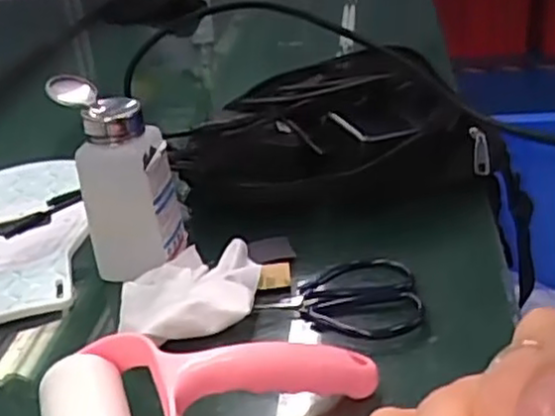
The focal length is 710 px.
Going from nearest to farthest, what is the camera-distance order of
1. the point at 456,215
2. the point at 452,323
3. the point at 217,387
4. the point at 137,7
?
the point at 217,387 < the point at 452,323 < the point at 456,215 < the point at 137,7

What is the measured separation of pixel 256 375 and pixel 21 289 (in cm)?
23.2

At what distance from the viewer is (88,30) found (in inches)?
52.52

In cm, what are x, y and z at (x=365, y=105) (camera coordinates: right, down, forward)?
(7.4, -8.7, 60.0)

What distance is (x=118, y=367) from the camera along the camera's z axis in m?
0.398

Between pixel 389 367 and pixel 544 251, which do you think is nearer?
pixel 389 367

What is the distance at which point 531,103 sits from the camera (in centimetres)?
271.8

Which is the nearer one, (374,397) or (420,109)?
(374,397)

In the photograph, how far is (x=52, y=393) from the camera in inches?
14.49

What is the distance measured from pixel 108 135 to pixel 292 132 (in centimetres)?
18.5

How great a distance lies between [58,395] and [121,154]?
169 mm

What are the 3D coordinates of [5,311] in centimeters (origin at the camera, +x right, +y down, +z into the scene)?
(-18.6, 7.1, 48.9)

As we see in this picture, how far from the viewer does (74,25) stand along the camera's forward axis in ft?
4.540

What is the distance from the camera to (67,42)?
1.415 metres

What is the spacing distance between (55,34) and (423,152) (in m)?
1.055

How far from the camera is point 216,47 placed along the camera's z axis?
1.602 metres

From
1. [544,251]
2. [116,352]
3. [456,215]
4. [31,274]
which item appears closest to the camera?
[116,352]

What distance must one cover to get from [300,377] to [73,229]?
28.8 centimetres

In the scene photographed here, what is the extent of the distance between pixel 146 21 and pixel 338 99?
742mm

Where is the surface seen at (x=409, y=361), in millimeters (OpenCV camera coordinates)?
(79, 92, 424)

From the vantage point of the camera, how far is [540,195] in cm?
88.3

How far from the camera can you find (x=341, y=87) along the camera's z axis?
58.5cm

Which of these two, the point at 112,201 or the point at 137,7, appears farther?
the point at 137,7
